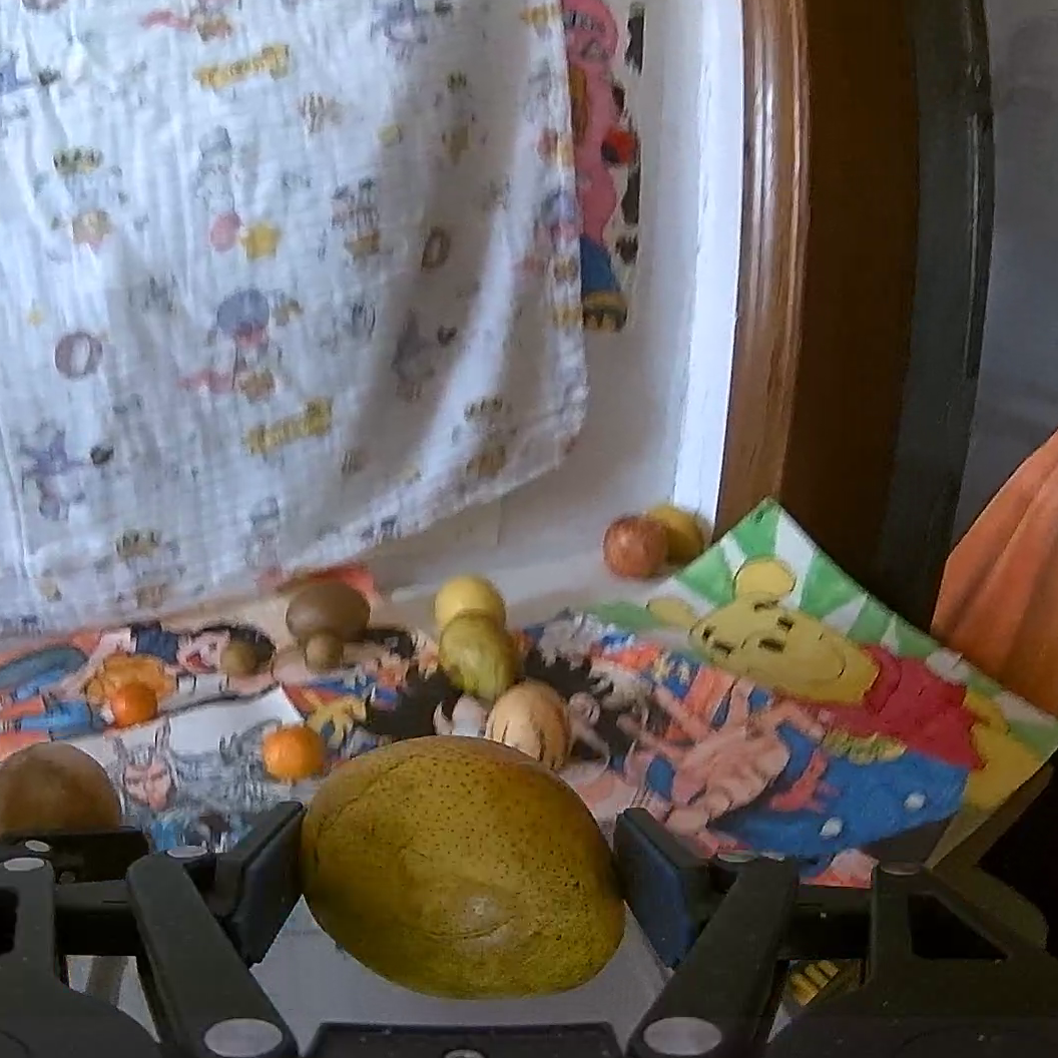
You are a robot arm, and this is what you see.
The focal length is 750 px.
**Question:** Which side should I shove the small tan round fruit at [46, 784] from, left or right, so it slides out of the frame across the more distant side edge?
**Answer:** left

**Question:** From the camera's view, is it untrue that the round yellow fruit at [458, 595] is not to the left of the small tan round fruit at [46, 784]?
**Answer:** no

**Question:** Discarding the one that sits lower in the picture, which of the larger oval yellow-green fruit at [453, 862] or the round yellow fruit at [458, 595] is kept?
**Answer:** the round yellow fruit

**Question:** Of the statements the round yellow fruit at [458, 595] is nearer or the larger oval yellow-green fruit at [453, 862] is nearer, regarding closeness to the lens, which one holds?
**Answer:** the larger oval yellow-green fruit is nearer

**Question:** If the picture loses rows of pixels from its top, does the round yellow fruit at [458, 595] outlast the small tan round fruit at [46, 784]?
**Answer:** no

